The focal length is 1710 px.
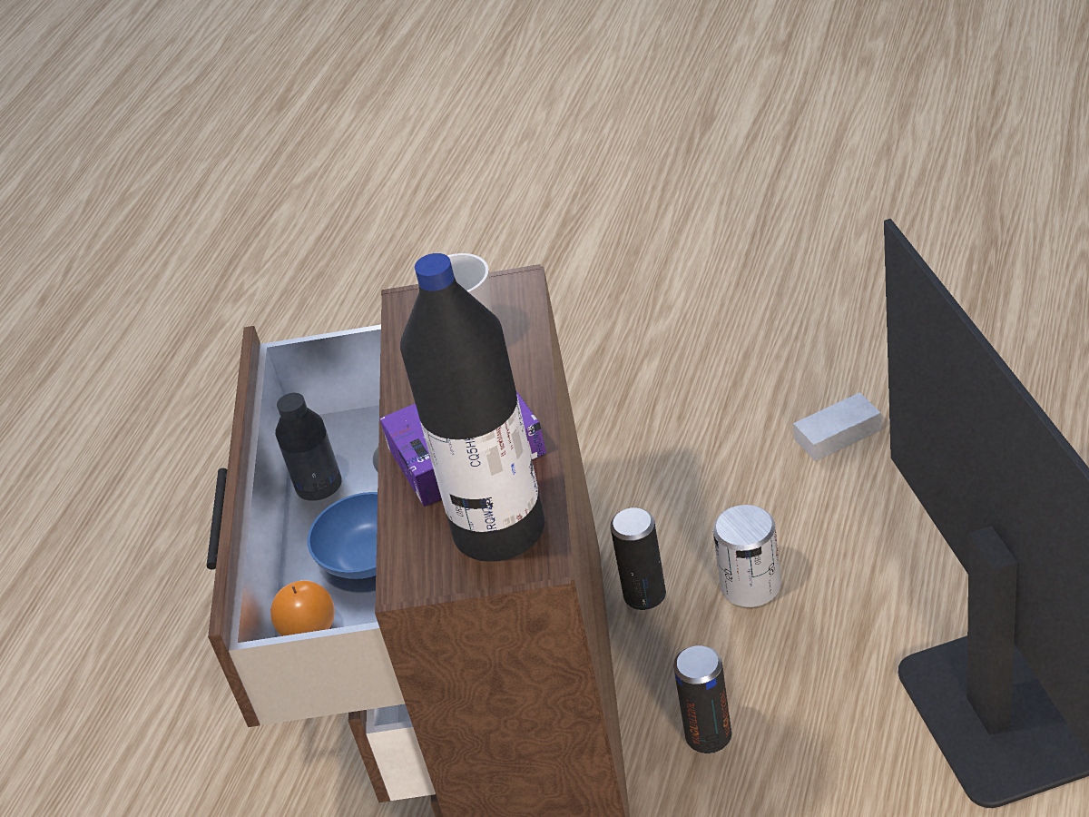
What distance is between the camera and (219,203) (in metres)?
2.921

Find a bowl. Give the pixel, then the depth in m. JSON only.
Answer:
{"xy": [347, 536], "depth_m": 1.823}

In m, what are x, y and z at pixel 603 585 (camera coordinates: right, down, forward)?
(0.074, 0.221, 2.140)

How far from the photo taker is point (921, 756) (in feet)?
6.168

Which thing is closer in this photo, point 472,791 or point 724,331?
point 472,791

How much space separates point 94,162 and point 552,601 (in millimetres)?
1849

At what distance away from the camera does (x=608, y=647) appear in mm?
2005

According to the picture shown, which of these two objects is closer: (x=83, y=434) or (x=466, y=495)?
(x=466, y=495)

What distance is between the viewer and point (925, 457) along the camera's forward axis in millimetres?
1888

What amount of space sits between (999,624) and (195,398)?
1.284 meters

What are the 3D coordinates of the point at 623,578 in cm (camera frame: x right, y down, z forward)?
(9.6, 20.6, 206.8)

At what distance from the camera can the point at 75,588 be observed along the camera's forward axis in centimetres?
228.3

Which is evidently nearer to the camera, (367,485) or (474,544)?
(474,544)

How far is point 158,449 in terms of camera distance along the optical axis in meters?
2.467

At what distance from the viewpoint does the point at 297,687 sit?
5.338 ft

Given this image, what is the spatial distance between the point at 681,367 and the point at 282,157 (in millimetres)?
953

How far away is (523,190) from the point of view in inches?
110.58

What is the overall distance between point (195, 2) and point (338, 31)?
377 millimetres
